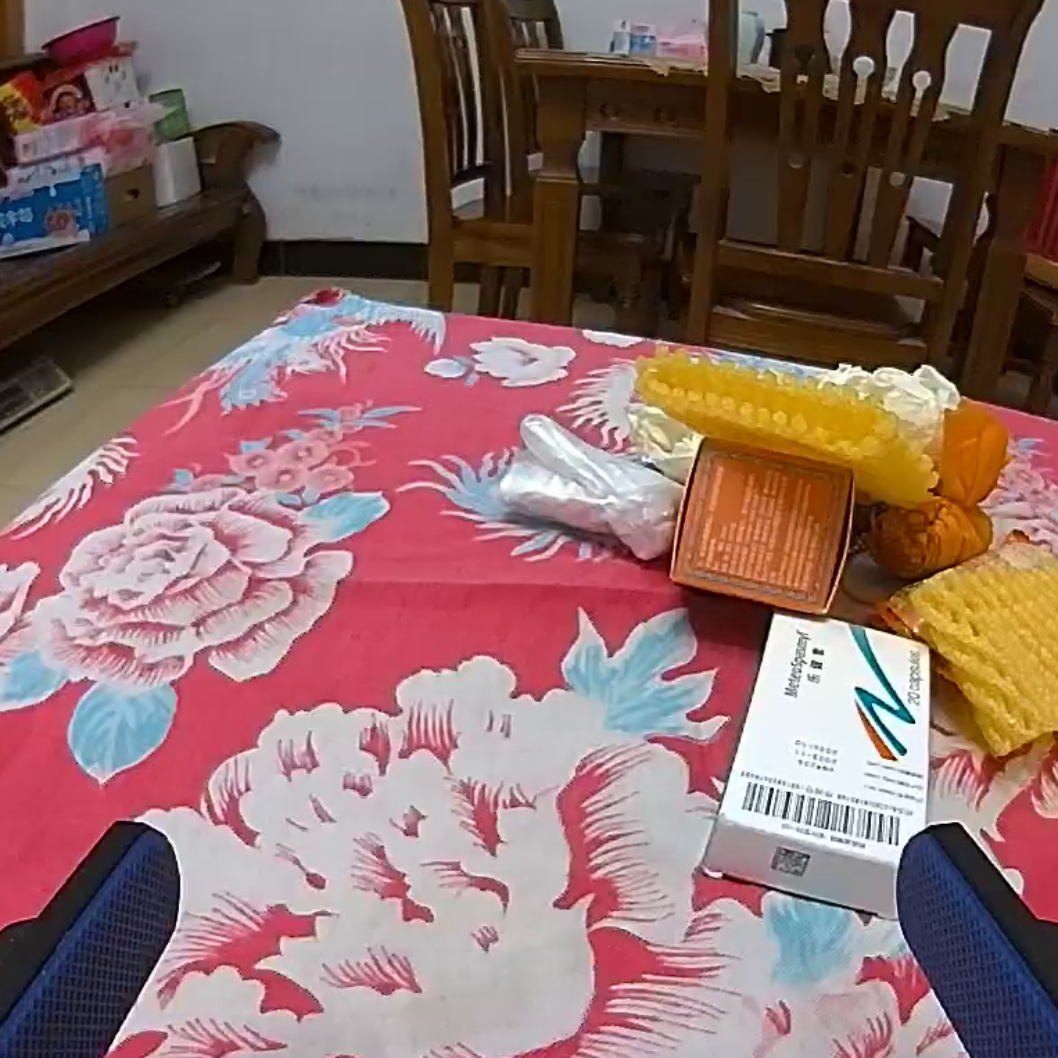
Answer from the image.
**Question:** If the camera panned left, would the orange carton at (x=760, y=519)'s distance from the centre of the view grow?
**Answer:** Yes

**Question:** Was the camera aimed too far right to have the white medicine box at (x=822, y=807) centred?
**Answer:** No

